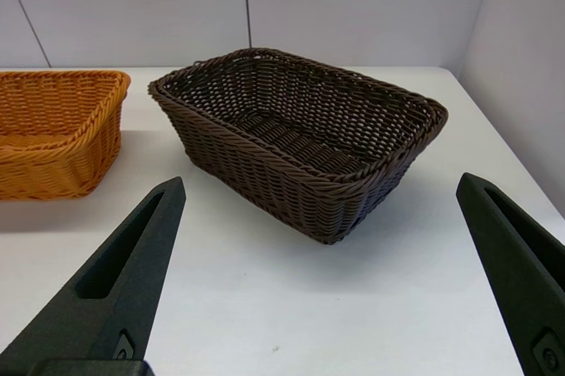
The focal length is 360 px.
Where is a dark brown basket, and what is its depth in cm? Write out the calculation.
Pixel: (310, 134)
Opposite edges: (240, 194), (322, 64)
Span in the image = √((322 − 240)² + (194 − 64)²) = 154 px
Real span ≈ 21.0 cm
Distance from the camera = focal length × real span ÷ span in the image = 360 × 21.0 ÷ 154 = 49.1 cm
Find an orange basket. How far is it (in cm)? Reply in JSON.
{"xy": [26, 139], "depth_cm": 55.2}
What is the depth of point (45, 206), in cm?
45.4
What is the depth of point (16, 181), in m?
0.420
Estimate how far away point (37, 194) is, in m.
0.449
